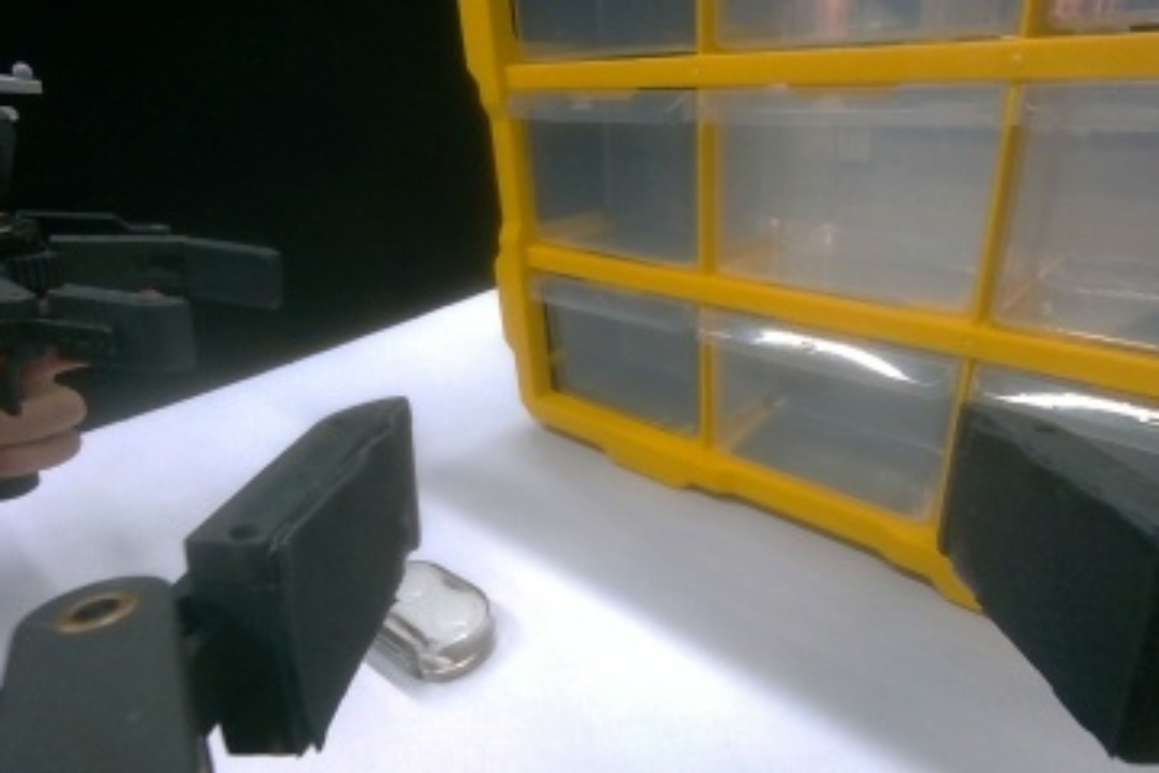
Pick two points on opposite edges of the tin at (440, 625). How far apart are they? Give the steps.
Real span ≈ 4.5 cm
Opposite edges: (419, 677), (462, 576)
Span in pixels = √((462 − 419)² + (677 − 576)²) = 110 px
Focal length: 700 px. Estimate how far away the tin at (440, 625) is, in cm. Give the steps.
Depth = focal length × real span ÷ span in pixels = 700 × 4.5 ÷ 110 = 28.6 cm
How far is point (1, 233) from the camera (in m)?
0.259
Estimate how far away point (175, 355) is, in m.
0.225
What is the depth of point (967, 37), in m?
0.229
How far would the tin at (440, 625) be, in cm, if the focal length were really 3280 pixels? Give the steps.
Depth = focal length × real span ÷ span in pixels = 3280 × 4.5 ÷ 110 = 134.2 cm
